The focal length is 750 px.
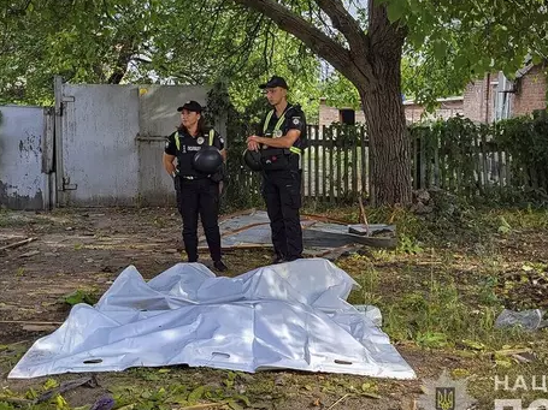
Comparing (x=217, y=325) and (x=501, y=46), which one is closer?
(x=217, y=325)

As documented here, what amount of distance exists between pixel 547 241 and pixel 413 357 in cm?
580

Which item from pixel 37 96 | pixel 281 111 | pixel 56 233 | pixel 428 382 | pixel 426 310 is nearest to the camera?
pixel 428 382

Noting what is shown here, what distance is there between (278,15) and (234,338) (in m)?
6.18

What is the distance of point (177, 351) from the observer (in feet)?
16.7

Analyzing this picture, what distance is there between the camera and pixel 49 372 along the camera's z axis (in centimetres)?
481

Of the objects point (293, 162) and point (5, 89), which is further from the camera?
point (5, 89)

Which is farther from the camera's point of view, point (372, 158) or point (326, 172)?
point (326, 172)

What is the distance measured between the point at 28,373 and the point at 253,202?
862 cm

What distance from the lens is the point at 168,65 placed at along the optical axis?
52.9 ft

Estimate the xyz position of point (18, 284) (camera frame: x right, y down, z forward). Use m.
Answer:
(-2.63, 0.82, 7.72)

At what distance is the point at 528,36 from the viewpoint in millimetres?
6556

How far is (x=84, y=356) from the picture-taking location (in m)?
5.03

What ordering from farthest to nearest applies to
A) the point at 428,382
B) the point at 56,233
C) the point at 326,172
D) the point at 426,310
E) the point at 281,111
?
the point at 326,172
the point at 56,233
the point at 281,111
the point at 426,310
the point at 428,382

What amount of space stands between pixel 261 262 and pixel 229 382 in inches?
164

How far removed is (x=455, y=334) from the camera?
5.86 meters

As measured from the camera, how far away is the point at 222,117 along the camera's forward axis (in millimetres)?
13467

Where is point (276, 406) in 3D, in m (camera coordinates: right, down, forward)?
(0.01, 1.18, 4.35)

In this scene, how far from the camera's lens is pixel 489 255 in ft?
30.3

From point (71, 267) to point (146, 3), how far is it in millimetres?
7158

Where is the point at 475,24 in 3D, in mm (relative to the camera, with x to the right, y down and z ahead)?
(2037, -1829, 7563)

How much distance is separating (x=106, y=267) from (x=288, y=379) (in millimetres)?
4247

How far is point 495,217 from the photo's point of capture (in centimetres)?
1216
